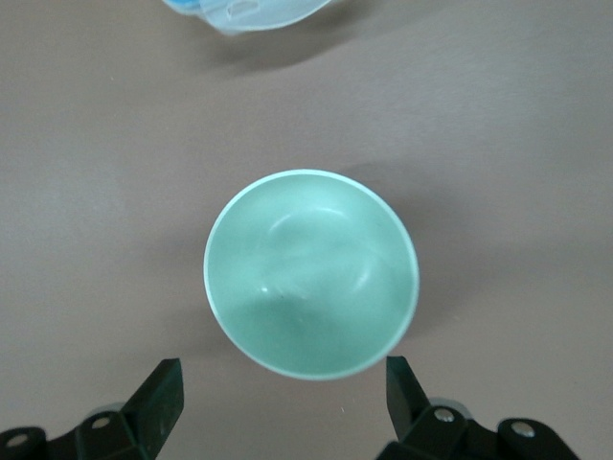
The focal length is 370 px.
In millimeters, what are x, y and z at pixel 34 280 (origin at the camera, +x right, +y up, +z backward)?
(-246, -44, -328)

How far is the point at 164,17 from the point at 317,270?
8.54 inches

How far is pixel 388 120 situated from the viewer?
10.05 inches

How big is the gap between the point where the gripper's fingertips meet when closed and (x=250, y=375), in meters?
0.161

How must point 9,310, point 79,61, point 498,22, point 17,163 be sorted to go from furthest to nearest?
point 9,310
point 17,163
point 79,61
point 498,22

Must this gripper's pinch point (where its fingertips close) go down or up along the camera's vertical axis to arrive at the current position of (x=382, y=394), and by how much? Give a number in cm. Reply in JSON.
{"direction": "down", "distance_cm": 6.9}

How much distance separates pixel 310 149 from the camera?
0.268 m

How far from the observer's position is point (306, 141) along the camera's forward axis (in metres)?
0.267

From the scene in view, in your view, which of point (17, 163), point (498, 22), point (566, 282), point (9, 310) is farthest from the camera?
point (9, 310)

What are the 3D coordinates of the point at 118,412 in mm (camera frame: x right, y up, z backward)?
(-58, -56, -113)

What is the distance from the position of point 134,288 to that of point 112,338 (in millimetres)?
54

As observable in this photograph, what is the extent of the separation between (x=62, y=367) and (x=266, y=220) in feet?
0.818

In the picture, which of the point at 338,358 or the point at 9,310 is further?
the point at 9,310

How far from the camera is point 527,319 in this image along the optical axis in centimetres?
26.3

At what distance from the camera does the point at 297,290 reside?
0.283 m

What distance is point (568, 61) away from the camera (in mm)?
231

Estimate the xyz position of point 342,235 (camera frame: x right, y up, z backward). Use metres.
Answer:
(0.024, -0.003, -0.269)

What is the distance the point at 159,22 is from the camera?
0.884ft

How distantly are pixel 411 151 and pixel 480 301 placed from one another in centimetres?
11.8

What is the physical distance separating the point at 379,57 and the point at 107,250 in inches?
10.33

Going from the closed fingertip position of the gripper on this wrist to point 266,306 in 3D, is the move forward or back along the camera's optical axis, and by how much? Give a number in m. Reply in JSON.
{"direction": "forward", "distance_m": 0.115}

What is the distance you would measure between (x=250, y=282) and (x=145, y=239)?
3.93 inches

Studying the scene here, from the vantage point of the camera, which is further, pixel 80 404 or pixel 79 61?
pixel 80 404

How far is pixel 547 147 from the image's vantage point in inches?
9.51

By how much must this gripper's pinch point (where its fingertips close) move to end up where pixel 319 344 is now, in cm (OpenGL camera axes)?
(1.8, -2.2, -10.6)

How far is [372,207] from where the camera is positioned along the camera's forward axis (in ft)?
0.792

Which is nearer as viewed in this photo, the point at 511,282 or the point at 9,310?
the point at 511,282
